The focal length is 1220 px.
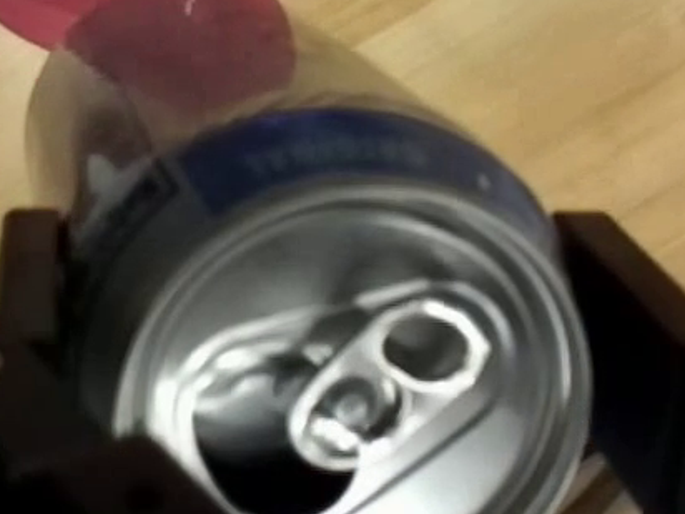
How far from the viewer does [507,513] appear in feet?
0.52

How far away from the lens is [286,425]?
146 millimetres

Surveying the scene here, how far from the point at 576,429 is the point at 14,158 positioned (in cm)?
30.9

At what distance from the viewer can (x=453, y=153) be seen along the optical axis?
0.15 m

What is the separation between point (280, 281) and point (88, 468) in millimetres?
47

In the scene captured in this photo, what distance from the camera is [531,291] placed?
0.486 ft

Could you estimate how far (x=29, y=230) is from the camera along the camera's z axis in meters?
0.15

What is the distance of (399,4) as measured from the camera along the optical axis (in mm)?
441

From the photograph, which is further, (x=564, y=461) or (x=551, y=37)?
(x=551, y=37)

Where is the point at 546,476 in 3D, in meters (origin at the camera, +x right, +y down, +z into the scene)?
(0.023, 0.026, 0.158)

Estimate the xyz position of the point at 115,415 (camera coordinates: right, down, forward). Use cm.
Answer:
(-2.5, 1.8, 13.7)

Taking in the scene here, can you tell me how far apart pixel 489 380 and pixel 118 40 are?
0.09 metres

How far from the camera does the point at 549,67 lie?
0.48 metres

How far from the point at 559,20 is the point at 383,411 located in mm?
344

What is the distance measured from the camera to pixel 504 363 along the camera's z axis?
0.15 metres

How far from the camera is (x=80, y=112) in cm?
18.7

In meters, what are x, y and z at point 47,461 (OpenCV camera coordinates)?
(-0.023, 0.016, 0.097)

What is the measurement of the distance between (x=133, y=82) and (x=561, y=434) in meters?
0.08
